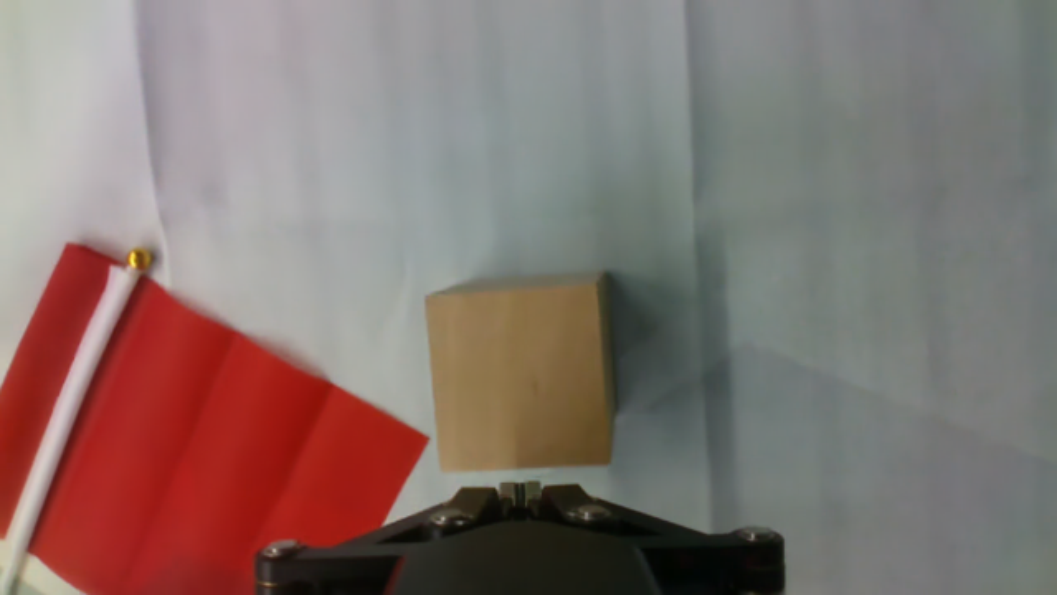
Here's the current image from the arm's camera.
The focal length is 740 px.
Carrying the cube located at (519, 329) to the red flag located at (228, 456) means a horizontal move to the left in the frame.
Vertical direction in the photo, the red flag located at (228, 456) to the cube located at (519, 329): up.
